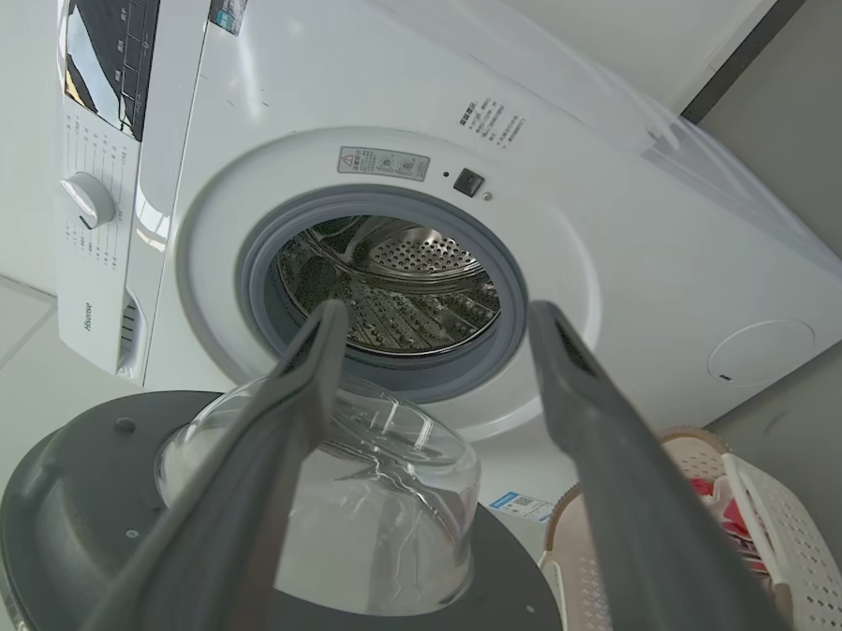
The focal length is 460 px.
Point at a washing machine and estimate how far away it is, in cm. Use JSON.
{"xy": [344, 138], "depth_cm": 41.1}
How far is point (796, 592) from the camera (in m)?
0.357
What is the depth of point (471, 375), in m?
0.615
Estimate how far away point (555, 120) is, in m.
0.370
